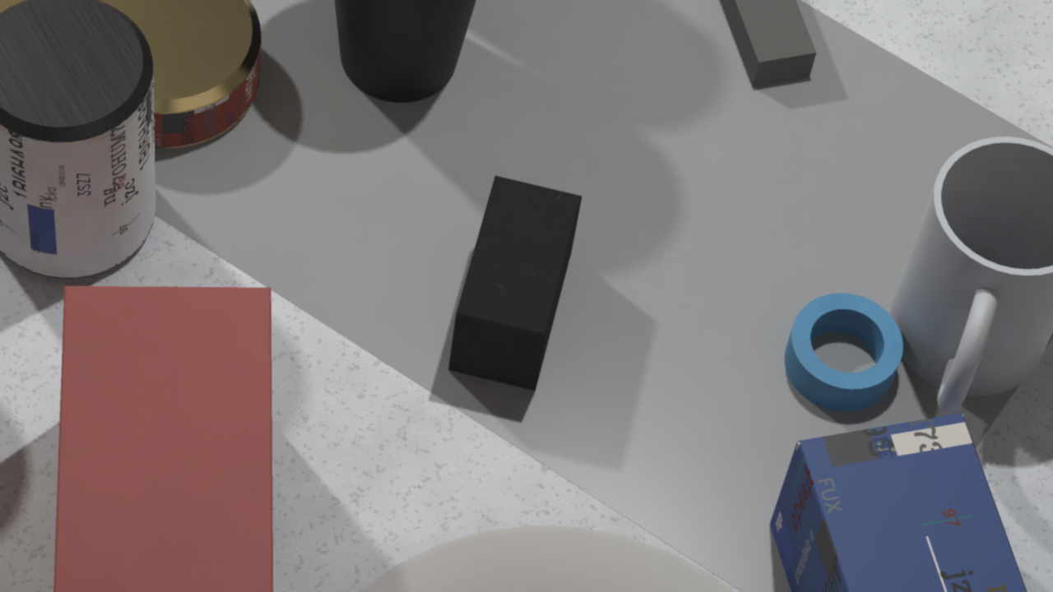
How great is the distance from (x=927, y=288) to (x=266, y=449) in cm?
29.9

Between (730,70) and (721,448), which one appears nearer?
(721,448)

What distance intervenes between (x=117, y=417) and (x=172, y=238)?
0.586ft

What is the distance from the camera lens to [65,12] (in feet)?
4.127

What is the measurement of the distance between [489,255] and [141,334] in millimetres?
168

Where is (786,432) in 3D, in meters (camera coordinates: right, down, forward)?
(0.111, 0.058, 1.311)

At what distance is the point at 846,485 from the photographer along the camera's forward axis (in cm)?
121.7

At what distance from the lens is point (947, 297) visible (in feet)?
4.200

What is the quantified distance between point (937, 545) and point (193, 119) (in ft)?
1.238

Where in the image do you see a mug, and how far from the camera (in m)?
(971, 295), 1.269 m

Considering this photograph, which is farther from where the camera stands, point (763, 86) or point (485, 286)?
point (763, 86)

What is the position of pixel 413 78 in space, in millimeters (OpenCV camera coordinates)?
(-50, -97, 1367)

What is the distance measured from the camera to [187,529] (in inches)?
45.23

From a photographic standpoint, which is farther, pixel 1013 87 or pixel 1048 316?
pixel 1013 87

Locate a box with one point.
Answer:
[514,283]

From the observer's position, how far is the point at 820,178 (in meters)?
1.384

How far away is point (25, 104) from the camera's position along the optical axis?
1.232 m

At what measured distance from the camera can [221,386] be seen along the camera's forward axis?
118.3 cm

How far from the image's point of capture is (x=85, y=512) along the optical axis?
3.769 feet
